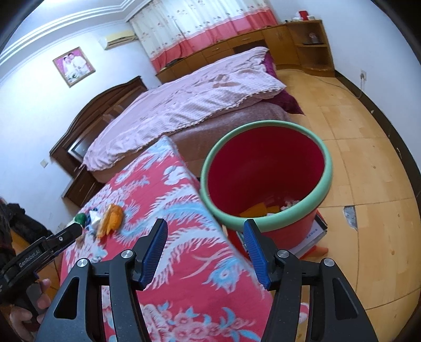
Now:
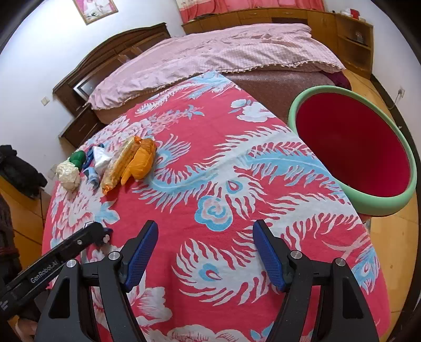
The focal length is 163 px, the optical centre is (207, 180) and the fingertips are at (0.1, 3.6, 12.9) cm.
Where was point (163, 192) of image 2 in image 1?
[126, 236]
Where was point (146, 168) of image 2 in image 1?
[117, 223]
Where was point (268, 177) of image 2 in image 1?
[169, 221]
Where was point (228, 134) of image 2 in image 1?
[157, 196]
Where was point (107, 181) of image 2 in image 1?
[99, 233]
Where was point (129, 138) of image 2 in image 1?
[109, 204]
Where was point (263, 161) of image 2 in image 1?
[169, 211]
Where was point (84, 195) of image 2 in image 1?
[88, 243]
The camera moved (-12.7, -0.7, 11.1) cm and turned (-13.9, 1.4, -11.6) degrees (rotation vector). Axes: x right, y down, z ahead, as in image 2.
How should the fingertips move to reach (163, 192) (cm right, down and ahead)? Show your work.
In image 1: (126, 236)
Lens distortion: too large to triangulate
Depth by eye ≈ 17.3 cm
Right of the camera = (x - centre x) * depth / focal length = (163 - 207) * 17.3 / 163 = -4.7 cm
Down from the camera = (y - centre y) * depth / focal length = (192 - 180) * 17.3 / 163 = 1.3 cm
From the fingertips = (right, down, depth) - fingertips = (-4.7, 1.3, 17.3) - (0.1, 3.6, 12.9) = (-4.8, -2.3, 4.4) cm
Between the fingers? no
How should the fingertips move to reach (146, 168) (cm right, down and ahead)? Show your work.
In image 1: (117, 223)
Lens distortion: too large to triangulate
Depth by eye ≈ 18.1 cm
Right of the camera ≈ -7.0 cm
Down from the camera ≈ -1.3 cm
From the fingertips = (right, down, depth) - fingertips = (-7.0, -1.3, 18.1) - (0.1, 3.6, 12.9) = (-7.1, -4.9, 5.2) cm
Between the fingers? no
